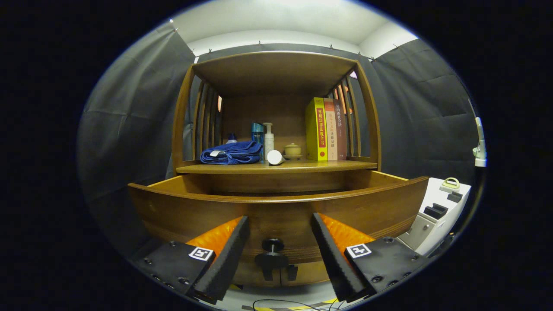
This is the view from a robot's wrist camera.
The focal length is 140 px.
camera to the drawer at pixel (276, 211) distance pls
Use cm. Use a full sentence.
The estimated depth of the drawer at pixel (276, 211) from the camera is 14.8 centimetres.
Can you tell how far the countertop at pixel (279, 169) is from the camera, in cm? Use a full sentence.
The countertop at pixel (279, 169) sits 32.0 centimetres from the camera.
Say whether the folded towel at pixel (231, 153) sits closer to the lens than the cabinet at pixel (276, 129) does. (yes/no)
Yes.
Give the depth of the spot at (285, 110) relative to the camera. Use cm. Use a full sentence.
The distance from the camera to the spot at (285, 110) comes out to 67.7 centimetres.
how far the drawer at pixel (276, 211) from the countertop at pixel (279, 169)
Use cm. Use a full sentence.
The segment joining the drawer at pixel (276, 211) and the countertop at pixel (279, 169) has a length of 17.7 centimetres.
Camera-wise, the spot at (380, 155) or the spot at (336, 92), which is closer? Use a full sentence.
Of the spot at (380, 155) and the spot at (336, 92), the one in front from the camera's view is the spot at (380, 155).
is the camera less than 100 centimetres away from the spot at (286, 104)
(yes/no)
Yes.
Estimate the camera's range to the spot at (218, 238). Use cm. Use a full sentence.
The camera sees the spot at (218, 238) at a depth of 9.5 centimetres.
